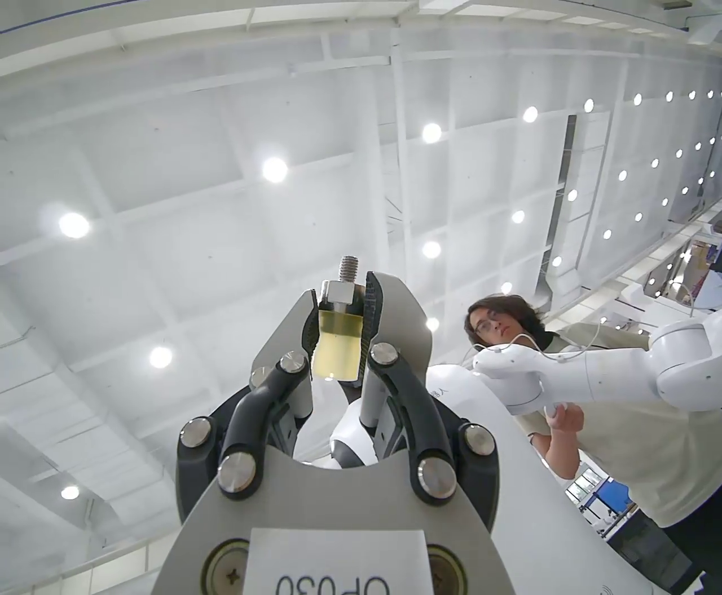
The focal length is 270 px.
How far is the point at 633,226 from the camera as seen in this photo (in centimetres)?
481.1

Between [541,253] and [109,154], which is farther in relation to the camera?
[541,253]

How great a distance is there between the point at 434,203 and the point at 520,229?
183.4 centimetres

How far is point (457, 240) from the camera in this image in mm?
3840

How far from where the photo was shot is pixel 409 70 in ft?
8.642

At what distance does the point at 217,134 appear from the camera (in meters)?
2.305

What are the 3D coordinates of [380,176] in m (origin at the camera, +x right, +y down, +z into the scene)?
(0.362, -1.331, 2.986)

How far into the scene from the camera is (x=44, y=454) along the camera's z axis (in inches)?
104.23

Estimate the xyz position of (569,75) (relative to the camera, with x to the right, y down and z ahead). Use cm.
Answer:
(298.1, -297.3, 324.3)

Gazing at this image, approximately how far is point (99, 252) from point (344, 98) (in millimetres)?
2651

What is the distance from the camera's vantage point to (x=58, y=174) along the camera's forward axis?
6.601ft

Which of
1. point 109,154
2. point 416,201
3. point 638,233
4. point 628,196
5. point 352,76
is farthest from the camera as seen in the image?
point 638,233

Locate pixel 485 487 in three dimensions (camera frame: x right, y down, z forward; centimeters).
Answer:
(3.2, 4.4, 6.1)

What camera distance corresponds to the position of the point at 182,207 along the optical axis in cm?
245.7

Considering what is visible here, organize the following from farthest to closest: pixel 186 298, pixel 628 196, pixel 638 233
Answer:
pixel 638 233 → pixel 628 196 → pixel 186 298

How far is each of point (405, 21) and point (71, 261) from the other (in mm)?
3759

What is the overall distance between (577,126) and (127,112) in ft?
18.080

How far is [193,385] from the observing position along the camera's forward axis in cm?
328.2

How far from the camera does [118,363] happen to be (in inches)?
112.07

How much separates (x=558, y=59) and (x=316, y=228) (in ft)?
12.597

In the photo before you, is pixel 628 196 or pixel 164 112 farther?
pixel 628 196

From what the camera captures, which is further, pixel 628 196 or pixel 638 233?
pixel 638 233

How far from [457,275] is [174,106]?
152.99 inches
